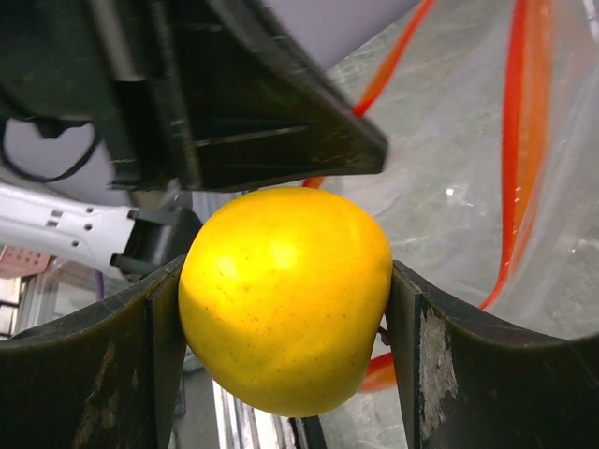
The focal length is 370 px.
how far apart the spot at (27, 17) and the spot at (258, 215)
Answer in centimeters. My estimate is 8.5 centimeters.
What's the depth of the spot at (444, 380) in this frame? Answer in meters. The camera is 0.081 meters from the spot at (444, 380).
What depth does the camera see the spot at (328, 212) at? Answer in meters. The spot at (328, 212) sits about 0.116 meters away.
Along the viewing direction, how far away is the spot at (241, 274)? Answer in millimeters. About 102 millimeters.
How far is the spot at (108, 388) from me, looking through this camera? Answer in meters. Its depth is about 0.076 meters.
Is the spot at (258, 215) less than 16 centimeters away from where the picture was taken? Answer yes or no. Yes.
